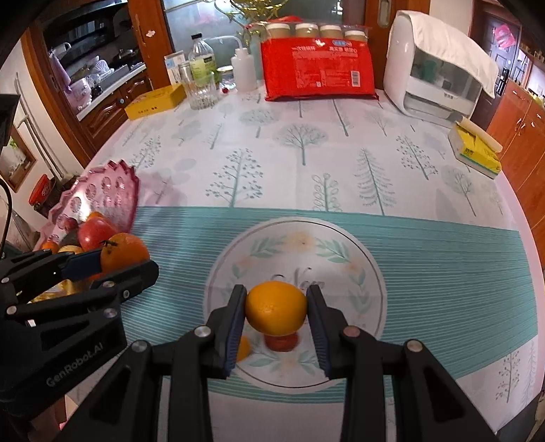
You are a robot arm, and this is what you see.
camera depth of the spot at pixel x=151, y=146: 15.9 in
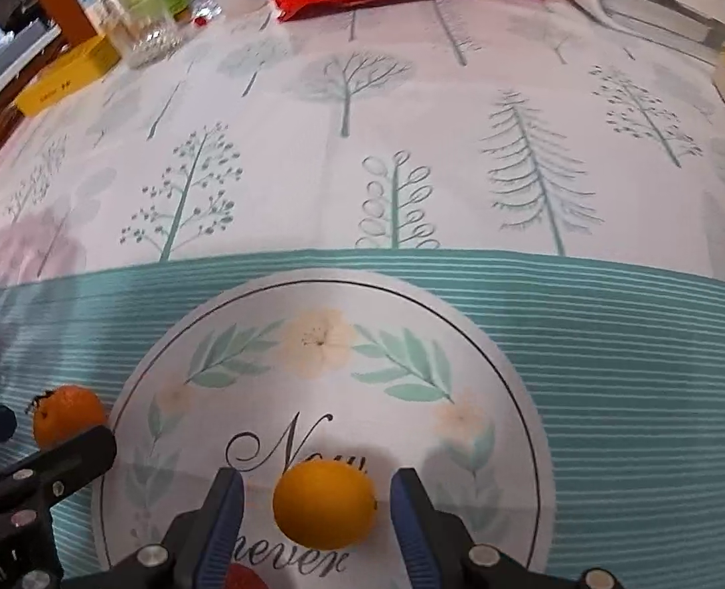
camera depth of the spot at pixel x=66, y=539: 5.3 in
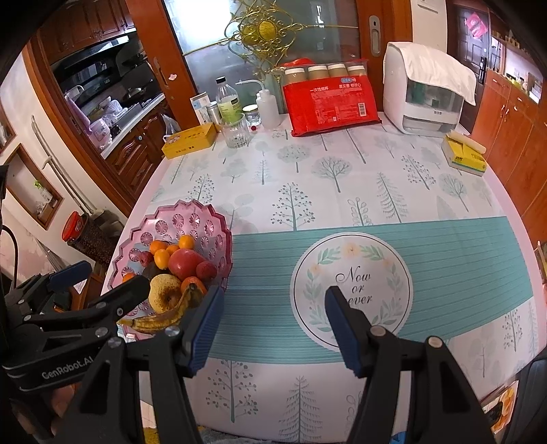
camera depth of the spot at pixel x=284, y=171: 18.8 in
